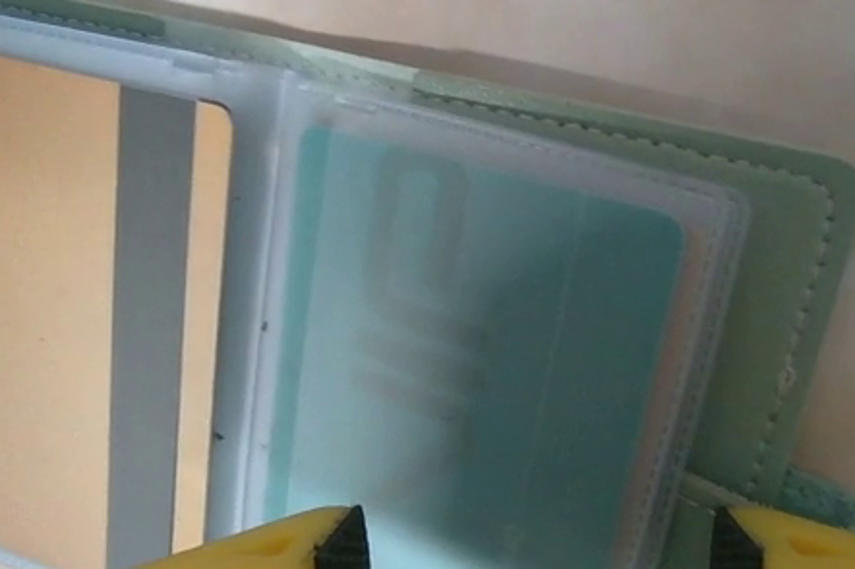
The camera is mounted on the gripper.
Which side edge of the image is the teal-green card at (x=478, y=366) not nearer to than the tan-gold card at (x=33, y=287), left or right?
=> left
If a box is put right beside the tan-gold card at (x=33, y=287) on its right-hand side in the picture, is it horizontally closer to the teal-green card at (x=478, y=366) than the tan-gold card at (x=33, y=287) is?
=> yes
